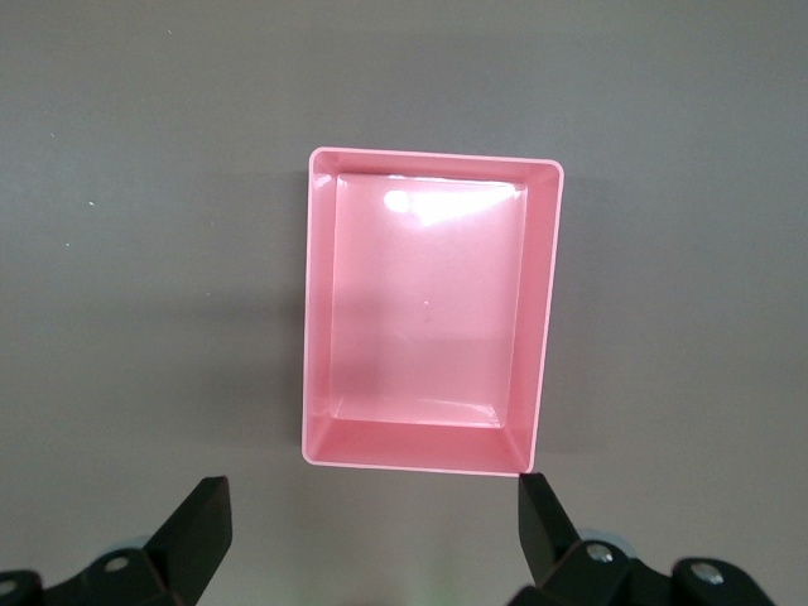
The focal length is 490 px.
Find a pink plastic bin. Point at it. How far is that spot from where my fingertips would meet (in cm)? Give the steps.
Where the fingertips would meet: pixel (374, 482), depth ≈ 16.4 cm
Pink plastic bin: pixel (431, 264), depth ≈ 57.1 cm
Forward = object depth - fingertip depth = 57.1 - 16.4 = 40.7 cm
Right of the fingertips ≈ 3.9 cm
Down from the fingertips ≈ -10.7 cm
Total distance = sqrt(forward^2 + right^2 + down^2) = sqrt(40.7^2 + 3.9^2 + (-10.7)^2) = 42.3 cm
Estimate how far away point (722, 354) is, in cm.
57.9
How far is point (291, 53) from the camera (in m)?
0.537
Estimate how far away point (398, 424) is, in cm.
60.1
